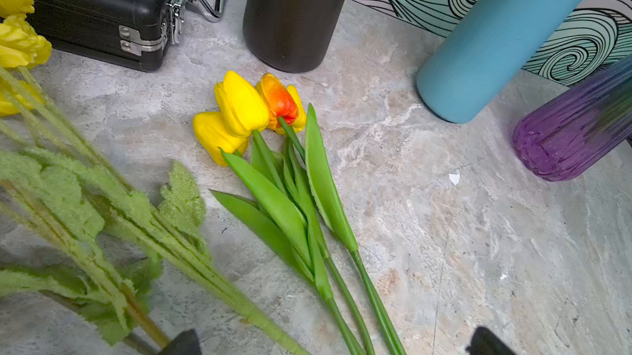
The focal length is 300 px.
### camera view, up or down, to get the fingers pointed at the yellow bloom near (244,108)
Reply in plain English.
Up in the wrist-cam view.

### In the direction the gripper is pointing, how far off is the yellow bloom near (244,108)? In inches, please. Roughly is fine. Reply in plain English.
6 inches ahead.

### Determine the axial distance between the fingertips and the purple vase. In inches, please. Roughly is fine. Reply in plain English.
12 inches more.

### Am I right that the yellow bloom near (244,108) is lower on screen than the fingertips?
No.

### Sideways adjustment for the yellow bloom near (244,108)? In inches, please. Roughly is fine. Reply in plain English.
Should be 3 inches to the left.

